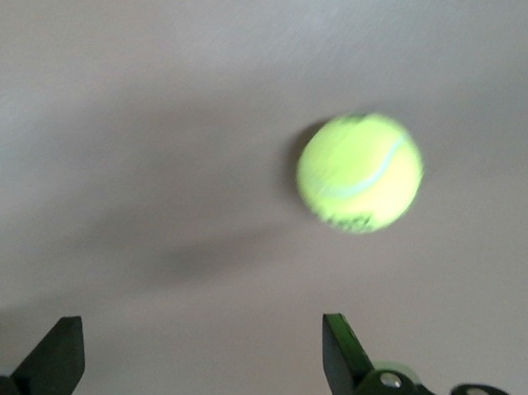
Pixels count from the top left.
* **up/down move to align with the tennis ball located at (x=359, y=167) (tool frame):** 2.2 in up
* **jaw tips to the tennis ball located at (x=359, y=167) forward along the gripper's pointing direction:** 2.5 in
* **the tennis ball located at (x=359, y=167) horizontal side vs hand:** Right
